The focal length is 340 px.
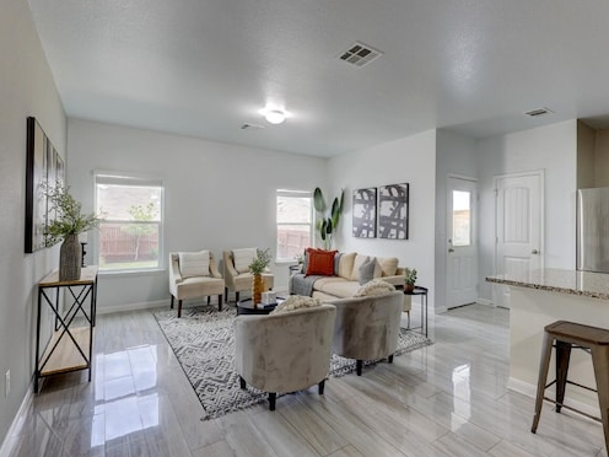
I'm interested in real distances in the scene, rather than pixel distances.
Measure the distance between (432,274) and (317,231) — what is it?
8.75 ft

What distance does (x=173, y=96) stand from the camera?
3.79 metres

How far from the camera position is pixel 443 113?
4.06 m

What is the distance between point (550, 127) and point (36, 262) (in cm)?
599

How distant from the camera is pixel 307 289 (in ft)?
16.8

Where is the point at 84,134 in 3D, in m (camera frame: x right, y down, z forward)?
(-3.02, -1.30, 4.83)

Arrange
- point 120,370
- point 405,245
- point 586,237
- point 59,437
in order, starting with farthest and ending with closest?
point 405,245 → point 586,237 → point 120,370 → point 59,437

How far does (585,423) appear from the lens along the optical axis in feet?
6.93

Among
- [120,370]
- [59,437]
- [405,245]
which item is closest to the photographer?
[59,437]

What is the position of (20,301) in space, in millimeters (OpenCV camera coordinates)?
(-1857, 478, 2347)

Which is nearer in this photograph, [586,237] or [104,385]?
[104,385]

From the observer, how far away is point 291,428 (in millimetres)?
2178

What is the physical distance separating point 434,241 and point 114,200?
469cm

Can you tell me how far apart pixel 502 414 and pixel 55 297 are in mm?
4266

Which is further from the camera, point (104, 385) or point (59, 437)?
point (104, 385)

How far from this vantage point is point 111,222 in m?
5.06

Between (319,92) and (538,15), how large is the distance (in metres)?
2.00

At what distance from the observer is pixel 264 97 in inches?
146

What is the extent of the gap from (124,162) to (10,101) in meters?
3.19

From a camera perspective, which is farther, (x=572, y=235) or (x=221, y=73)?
(x=572, y=235)

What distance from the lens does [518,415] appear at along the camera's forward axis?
7.29 feet

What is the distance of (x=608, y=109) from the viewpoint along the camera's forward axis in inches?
146

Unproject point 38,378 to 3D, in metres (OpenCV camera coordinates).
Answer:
(-1.99, 1.13, 2.69)
